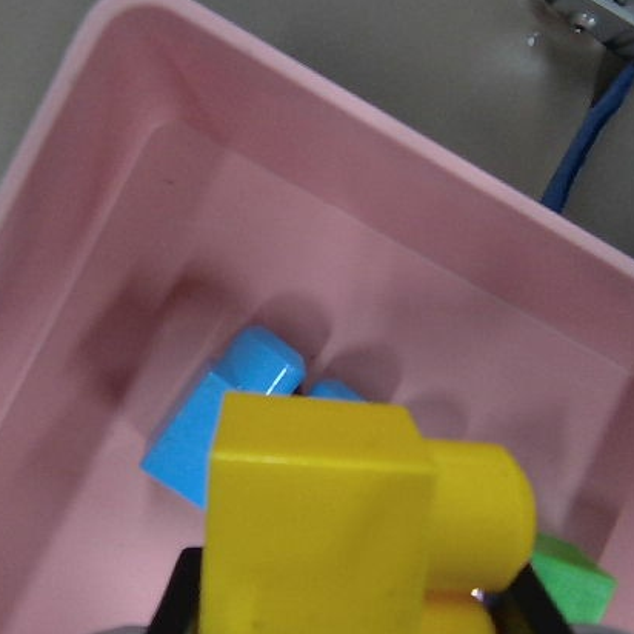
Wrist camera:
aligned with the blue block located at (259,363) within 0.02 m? no
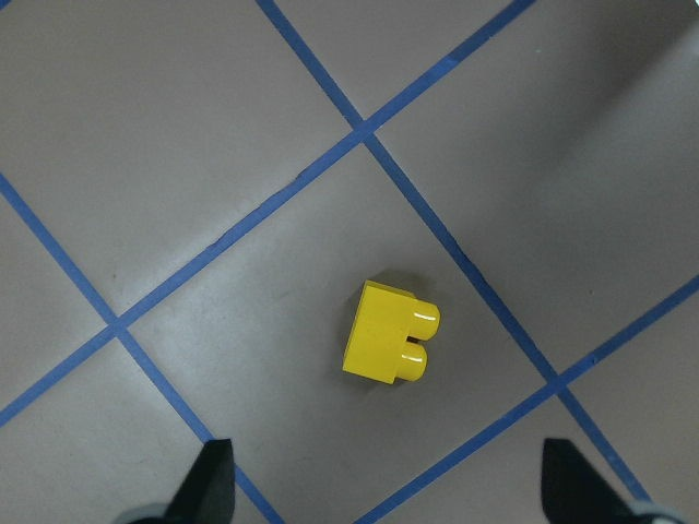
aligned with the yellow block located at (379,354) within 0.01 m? no
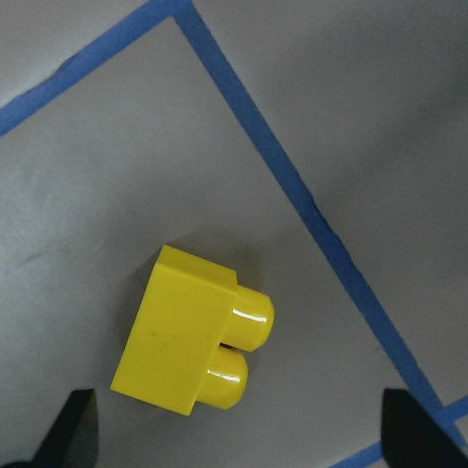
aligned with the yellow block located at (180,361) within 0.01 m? no
